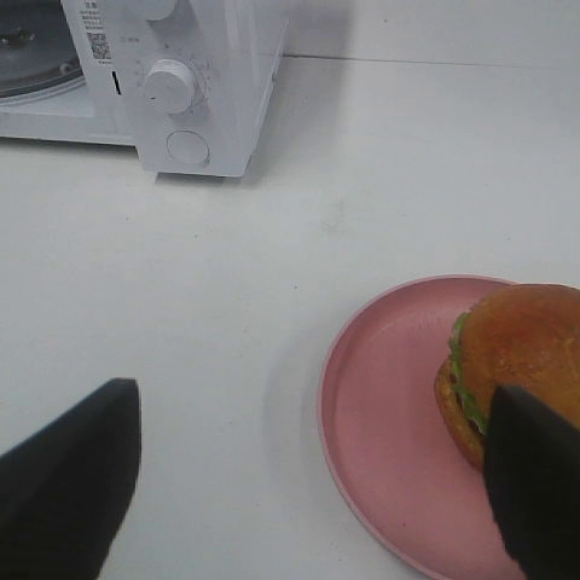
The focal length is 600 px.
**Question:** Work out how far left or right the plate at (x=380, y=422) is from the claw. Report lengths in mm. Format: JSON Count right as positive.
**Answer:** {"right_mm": 42}

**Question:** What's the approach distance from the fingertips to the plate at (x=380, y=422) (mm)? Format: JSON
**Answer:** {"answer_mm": 213}

